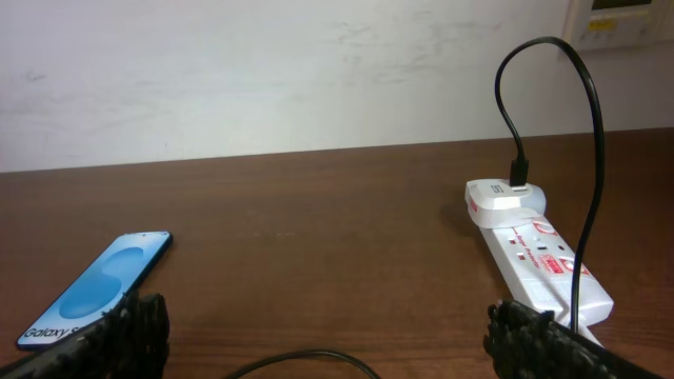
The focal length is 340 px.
Say how far the tool tip is from the phone. Give it in centimeters. -> About 36.5 centimetres
Please estimate how far the white adapter block seen at [532, 253] lies ahead of the gripper tips along its pointing axis. Give it in centimeters. -> About 18.9 centimetres
What lateral correction lines the TCP up with the white adapter block seen at [532, 253] in centimeters? -> Right 18.1 centimetres
